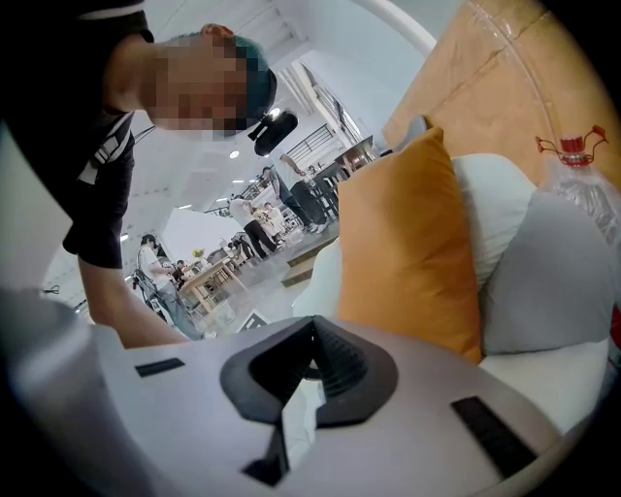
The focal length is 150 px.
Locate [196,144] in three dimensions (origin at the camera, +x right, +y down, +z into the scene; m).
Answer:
(-1.993, -1.734, 1.823)

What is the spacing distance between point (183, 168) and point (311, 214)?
8.826 feet

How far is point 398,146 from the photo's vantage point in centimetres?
100.9

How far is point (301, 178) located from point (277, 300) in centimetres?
166.6

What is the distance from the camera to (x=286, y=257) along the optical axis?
236.6 centimetres

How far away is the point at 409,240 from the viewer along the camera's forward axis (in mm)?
242

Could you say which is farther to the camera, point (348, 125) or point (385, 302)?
point (348, 125)

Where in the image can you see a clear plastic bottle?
(582, 184)

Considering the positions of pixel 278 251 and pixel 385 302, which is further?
pixel 278 251

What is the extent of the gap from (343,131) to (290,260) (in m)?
6.000

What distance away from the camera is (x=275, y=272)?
2562 millimetres

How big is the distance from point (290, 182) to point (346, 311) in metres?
1.913

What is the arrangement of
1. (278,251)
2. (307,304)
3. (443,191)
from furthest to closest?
(278,251)
(307,304)
(443,191)

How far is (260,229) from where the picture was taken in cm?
307.6

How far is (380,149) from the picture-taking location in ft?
6.400

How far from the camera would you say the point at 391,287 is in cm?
26.5

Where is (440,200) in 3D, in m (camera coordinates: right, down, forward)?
(0.251, -0.086, 0.224)

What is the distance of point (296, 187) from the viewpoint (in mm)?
1938
